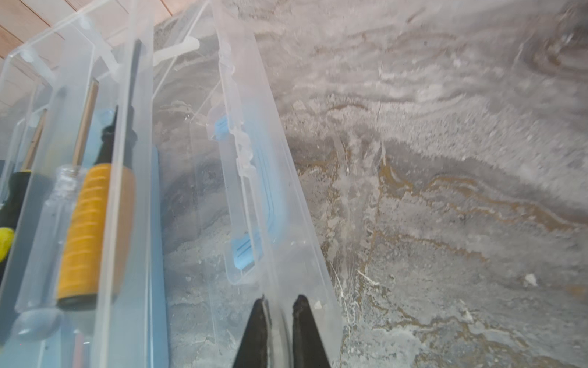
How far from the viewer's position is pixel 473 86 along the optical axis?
0.228m

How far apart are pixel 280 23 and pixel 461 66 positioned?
216 mm

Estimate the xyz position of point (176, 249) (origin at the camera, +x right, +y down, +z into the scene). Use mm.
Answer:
(-127, 65, 257)

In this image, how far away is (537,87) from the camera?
0.214m

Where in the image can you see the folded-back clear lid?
(273, 170)

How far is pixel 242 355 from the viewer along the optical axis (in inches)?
2.66

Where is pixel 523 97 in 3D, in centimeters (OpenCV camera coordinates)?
(18.5, -6.7, 21.4)

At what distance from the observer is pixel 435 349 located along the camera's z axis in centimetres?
18.1

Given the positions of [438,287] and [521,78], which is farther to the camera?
[521,78]

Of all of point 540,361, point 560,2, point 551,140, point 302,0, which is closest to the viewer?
point 540,361

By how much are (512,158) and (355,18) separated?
8.15 inches

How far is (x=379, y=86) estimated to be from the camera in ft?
0.829

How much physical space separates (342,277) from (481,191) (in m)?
0.124

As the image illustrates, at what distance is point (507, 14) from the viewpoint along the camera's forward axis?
0.240 metres

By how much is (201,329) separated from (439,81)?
30.7 cm

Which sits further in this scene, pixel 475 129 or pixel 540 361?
pixel 475 129

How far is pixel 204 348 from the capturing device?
0.219m

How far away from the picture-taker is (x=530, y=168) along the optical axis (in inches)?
7.81
